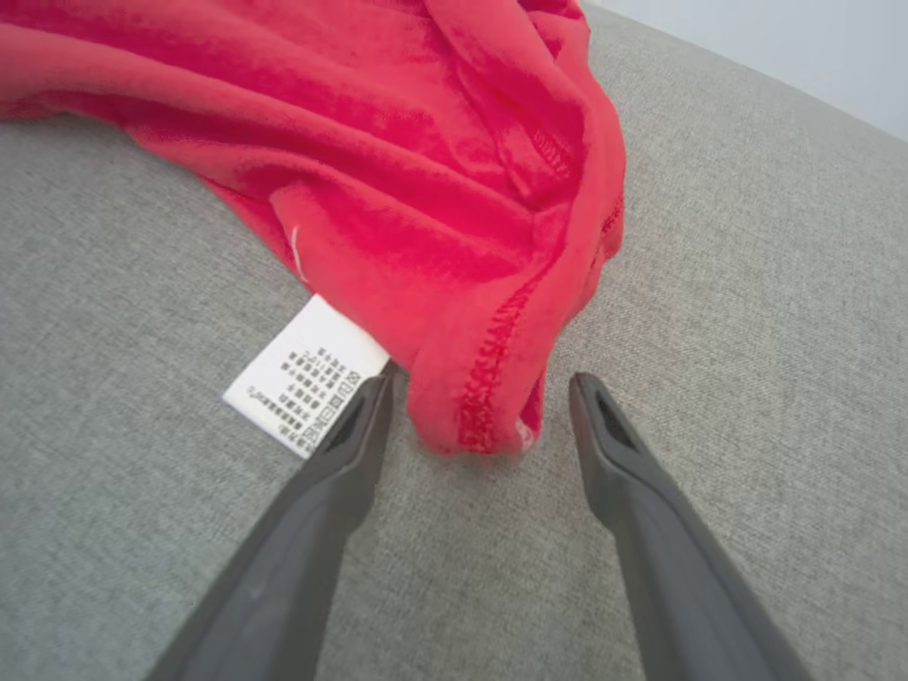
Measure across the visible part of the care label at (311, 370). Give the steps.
Physical span ≈ 3.5 cm
Edges: (262, 429), (352, 322)
Span in the image = √((352 - 262)² + (429 - 322)²) = 140 px
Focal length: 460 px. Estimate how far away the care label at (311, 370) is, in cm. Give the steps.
Depth = focal length × physical span / span in the image = 460 × 3.5 / 140 = 11.5 cm
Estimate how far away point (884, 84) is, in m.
0.395
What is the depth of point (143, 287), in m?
0.125
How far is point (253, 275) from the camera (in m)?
0.132
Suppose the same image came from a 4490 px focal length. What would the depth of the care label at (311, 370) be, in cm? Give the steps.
Depth = focal length × physical span / span in the image = 4490 × 3.5 / 140 = 112.2 cm
